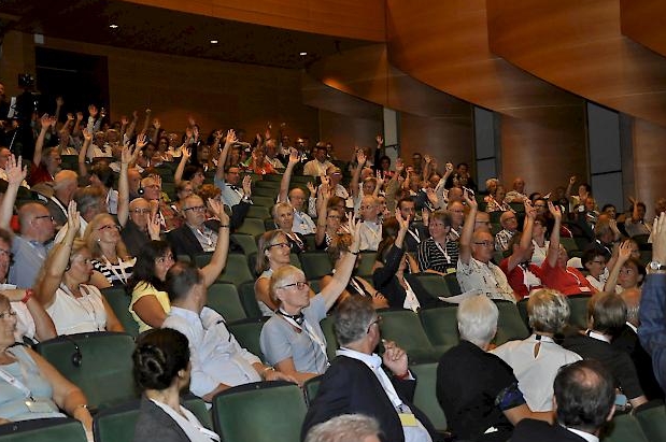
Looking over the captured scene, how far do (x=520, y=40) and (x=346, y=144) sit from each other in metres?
6.43

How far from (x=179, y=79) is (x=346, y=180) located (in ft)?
20.1

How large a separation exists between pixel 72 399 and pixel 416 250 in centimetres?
479

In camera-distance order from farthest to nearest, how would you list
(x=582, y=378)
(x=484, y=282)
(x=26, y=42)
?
(x=26, y=42)
(x=484, y=282)
(x=582, y=378)

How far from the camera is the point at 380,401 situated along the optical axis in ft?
11.0

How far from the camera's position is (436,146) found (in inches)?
650

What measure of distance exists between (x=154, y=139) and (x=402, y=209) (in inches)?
262

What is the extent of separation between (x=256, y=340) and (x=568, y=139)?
10556 mm

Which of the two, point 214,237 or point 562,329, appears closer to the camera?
point 562,329

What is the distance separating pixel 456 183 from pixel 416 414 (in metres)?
9.09

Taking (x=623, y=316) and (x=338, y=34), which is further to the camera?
(x=338, y=34)

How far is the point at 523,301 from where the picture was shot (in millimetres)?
6218

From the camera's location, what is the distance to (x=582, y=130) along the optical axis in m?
14.5

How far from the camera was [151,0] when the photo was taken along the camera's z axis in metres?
13.0

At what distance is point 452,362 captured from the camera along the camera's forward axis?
3.75 m

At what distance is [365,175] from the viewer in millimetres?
10925

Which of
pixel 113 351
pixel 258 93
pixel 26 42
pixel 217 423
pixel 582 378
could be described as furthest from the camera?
pixel 258 93

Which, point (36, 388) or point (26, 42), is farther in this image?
point (26, 42)

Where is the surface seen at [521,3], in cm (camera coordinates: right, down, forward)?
(263, -304, 1352)

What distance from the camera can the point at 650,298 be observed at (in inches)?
130

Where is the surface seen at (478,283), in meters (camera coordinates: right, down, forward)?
(1.01, 0.43, 6.73)

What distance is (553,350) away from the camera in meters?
4.08

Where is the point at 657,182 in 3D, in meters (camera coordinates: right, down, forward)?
(4.26, -0.51, 12.67)
